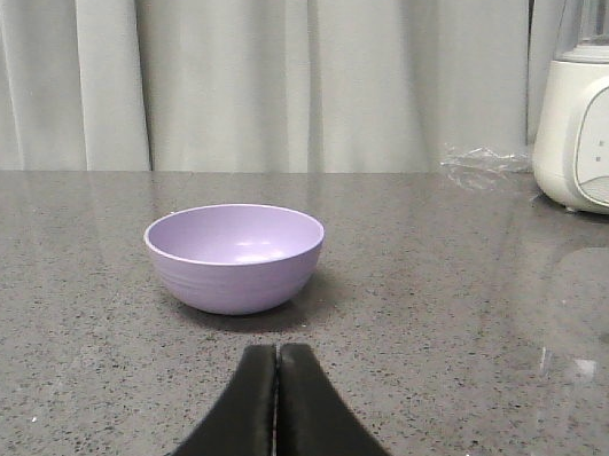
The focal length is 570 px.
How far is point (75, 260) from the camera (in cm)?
52.2
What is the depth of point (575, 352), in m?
0.375
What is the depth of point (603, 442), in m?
0.294
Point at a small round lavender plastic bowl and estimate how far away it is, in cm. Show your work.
Pixel: (235, 273)
Endpoints: (151, 259), (317, 259)
Apparent size = 317 - 151 = 166 px
True size ≈ 11.5 cm
Depth = focal length × true size / apparent size = 570 × 11.5 / 166 = 39.5 cm
